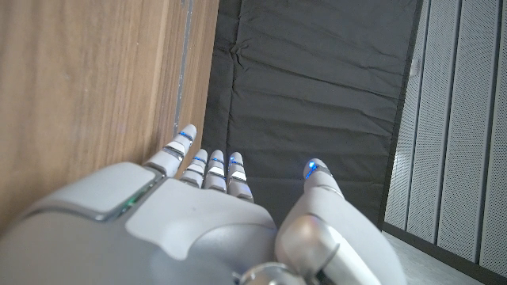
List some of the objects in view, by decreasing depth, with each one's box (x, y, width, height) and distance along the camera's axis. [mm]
gray perforated metal panel: [384, 0, 45, 230]; 1456 mm
gray perforated metal panel: [407, 0, 52, 242]; 1288 mm
black fabric sheet: [203, 0, 217, 225]; 673 mm

